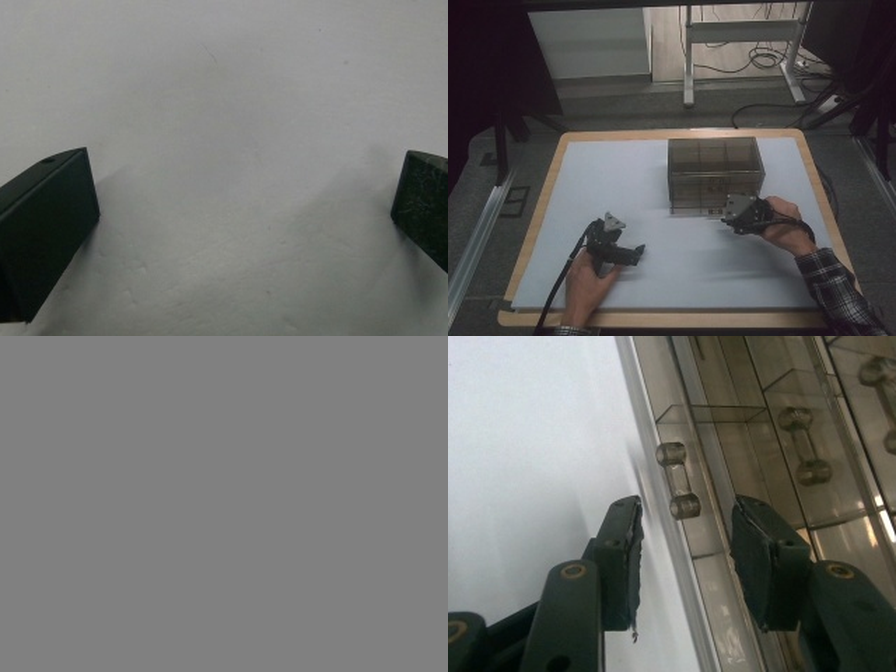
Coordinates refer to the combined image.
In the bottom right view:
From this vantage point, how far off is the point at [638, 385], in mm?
162 millimeters
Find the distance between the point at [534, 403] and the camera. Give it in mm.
134 millimeters
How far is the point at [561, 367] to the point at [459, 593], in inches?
4.3 inches
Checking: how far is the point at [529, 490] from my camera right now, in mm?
125 millimeters
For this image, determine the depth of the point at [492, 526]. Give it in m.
0.115 meters
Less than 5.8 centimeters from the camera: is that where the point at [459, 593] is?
no
